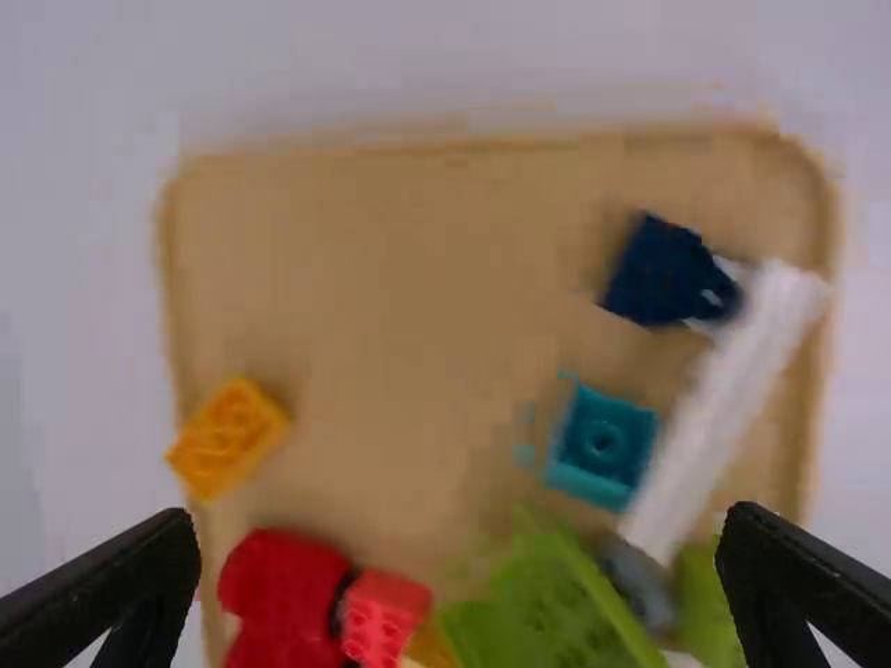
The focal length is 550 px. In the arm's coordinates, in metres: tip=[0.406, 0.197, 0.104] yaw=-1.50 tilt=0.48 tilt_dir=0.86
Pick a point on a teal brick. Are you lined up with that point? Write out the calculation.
Teal brick: pixel (603, 446)
Spot straight below the gripper: (562, 401)
Gap right in the image ≈ 0.015 m
Gap up in the image ≈ -0.014 m
Image right, in the arm's axes = (cos(yaw), sin(yaw)) = (cos(-1.50), sin(-1.50)) = (0.071, -0.997)
Image up, in the arm's axes = (-sin(yaw), cos(yaw)) = (0.997, 0.071)
Move = gap right · image right + gap up · image up = 0.015 · (0.071, -0.997) + (-0.014) · (0.997, 0.071) = (-0.013, -0.016) m
Goal = tip + move = (0.406, 0.197) + (-0.013, -0.016) = (0.393, 0.181) m
Length of the move = √((-0.013)² + (-0.016)²) = 0.021 m
Lined up (within 0.02 m)? 0.021 ≥ 0.02, so no
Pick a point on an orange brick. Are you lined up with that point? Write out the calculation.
Orange brick: pixel (229, 439)
Spot straight below the gripper: (562, 401)
Gap right in the image ≈ -0.150 m
Gap up in the image ≈ -0.029 m
Image right, in the arm's axes = (cos(yaw), sin(yaw)) = (cos(-1.50), sin(-1.50)) = (0.071, -0.997)
Image up, in the arm's axes = (-sin(yaw), cos(yaw)) = (0.997, 0.071)
Move = gap right · image right + gap up · image up = -0.150 · (0.071, -0.997) + (-0.029) · (0.997, 0.071) = (-0.040, 0.147) m
Goal = tip + move = (0.406, 0.197) + (-0.040, 0.147) = (0.366, 0.344) m
Length of the move = √((-0.040)² + 0.147²) = 0.152 m
Lined up (within 0.02 m)? 0.152 ≥ 0.02, so no
